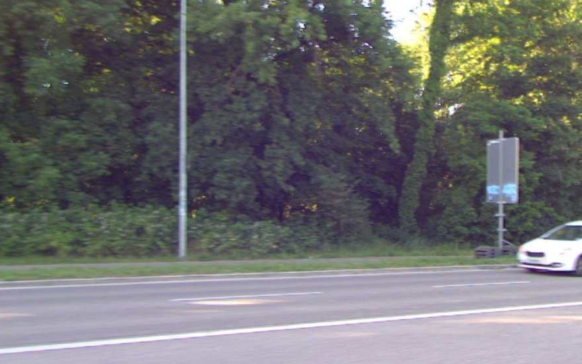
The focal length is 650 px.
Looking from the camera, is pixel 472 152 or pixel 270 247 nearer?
pixel 270 247

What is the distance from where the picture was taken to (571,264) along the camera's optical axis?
17.5 meters

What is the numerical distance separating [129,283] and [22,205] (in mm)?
8242

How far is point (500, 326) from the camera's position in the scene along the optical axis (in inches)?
336

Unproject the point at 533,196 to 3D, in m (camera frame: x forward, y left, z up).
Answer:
(28.25, -10.66, -0.59)

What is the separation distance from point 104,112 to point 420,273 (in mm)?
11876

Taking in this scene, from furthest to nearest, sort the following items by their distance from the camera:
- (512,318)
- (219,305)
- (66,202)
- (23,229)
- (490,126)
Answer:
(490,126) > (66,202) > (23,229) > (219,305) > (512,318)

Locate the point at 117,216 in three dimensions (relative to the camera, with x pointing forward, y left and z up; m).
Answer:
(20.02, 5.36, -1.03)

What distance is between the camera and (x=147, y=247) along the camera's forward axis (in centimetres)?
2000

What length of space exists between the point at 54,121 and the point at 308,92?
8405 mm

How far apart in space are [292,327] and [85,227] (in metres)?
12.9

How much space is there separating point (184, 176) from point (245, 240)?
9.70 feet

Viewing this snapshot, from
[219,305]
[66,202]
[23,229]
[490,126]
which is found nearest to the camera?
[219,305]

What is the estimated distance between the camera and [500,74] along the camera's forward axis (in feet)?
91.6

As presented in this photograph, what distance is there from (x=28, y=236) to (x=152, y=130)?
6.08 m

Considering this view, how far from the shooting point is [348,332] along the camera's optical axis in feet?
26.4

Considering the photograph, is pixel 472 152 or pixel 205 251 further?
pixel 472 152

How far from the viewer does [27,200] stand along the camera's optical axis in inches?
771

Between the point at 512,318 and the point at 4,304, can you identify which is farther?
the point at 4,304

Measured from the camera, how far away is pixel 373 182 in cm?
2803

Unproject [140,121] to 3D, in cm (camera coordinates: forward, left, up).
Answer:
(2313, 534, 205)

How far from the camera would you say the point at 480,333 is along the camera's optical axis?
8024 mm

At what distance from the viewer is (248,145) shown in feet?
73.5
